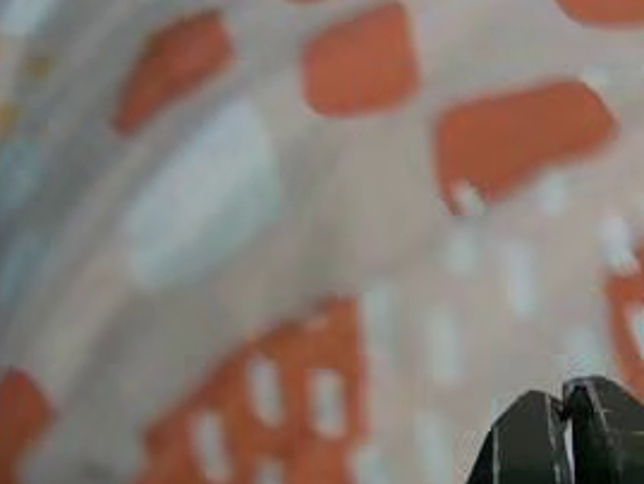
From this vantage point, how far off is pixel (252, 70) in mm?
312 millimetres
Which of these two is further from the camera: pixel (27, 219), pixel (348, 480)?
pixel (27, 219)
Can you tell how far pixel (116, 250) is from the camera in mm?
281 millimetres
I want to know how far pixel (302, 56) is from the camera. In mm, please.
308 millimetres
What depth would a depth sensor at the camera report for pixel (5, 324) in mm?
303 millimetres
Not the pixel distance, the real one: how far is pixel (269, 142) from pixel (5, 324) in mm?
93 millimetres
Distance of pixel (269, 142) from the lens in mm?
286 millimetres
